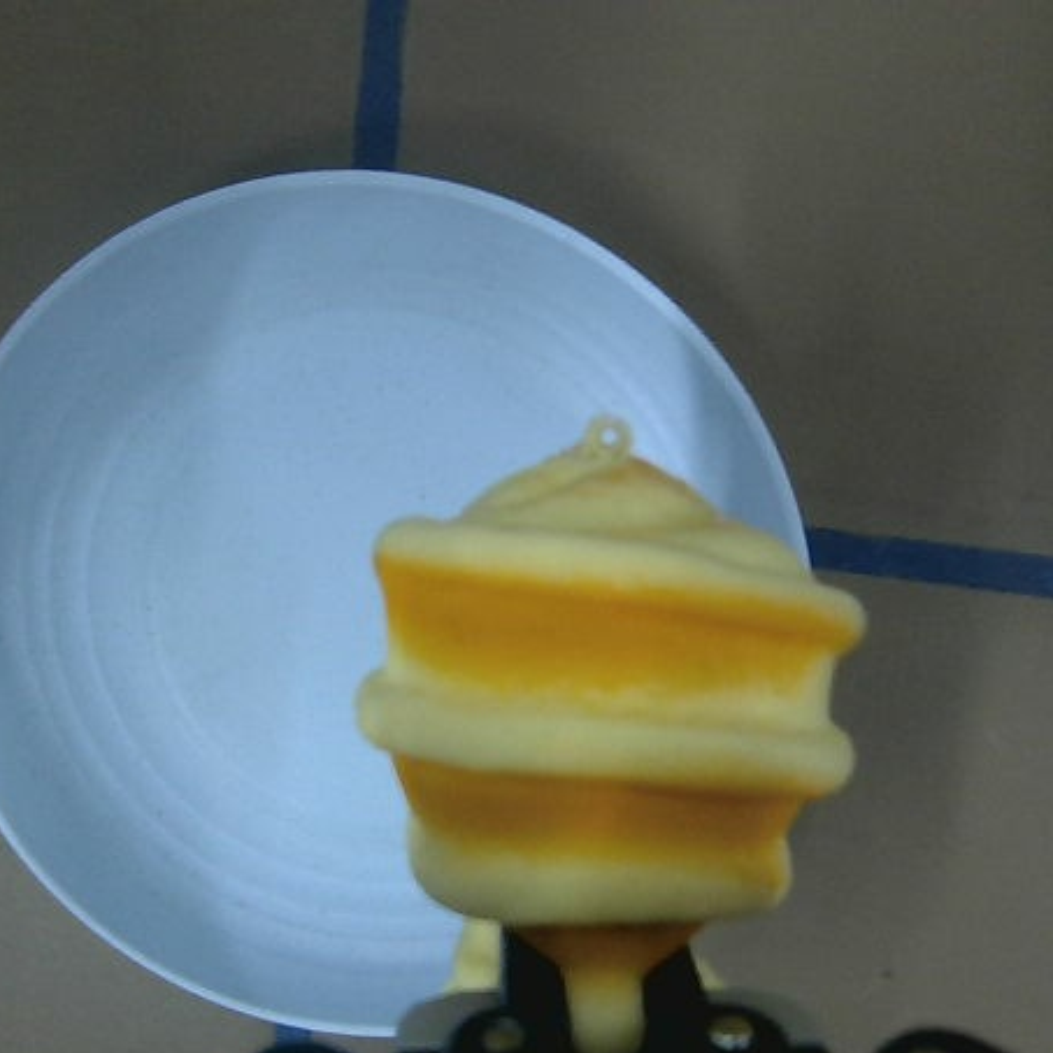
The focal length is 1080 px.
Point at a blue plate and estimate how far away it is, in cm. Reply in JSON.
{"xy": [198, 654], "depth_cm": 27.0}
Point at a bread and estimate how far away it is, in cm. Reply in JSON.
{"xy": [605, 696], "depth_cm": 13.1}
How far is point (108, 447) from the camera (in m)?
0.256
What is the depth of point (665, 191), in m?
0.244
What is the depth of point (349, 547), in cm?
26.2
